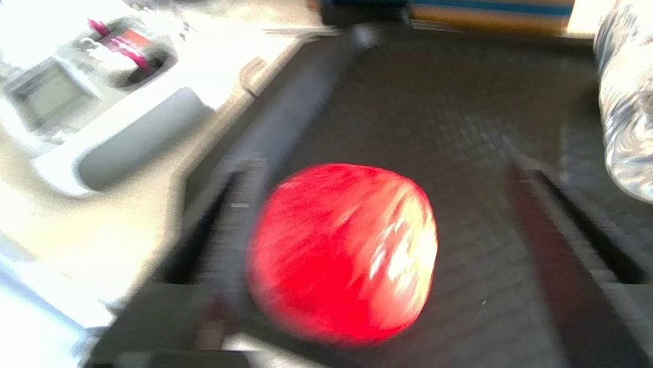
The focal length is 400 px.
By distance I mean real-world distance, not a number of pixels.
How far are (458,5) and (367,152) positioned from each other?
20.5 centimetres

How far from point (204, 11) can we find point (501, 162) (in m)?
0.436

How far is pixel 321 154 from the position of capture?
0.988ft

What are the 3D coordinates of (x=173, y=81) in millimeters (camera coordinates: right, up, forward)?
(-123, 83, 324)

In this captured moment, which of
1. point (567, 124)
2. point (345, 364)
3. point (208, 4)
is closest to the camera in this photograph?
point (345, 364)

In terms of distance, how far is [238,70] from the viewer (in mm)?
416

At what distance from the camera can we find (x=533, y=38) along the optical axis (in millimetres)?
344

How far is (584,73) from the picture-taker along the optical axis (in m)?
0.313

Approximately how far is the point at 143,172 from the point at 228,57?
0.176 metres

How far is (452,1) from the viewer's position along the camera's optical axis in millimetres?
381

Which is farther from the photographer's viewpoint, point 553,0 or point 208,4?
point 208,4

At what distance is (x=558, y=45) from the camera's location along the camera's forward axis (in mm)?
333

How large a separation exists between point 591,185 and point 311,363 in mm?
205

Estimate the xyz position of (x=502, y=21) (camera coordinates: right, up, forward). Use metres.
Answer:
(0.175, 0.162, 0.375)

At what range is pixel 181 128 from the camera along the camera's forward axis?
1.122 feet

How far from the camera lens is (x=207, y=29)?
491mm

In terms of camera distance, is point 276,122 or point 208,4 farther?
point 208,4
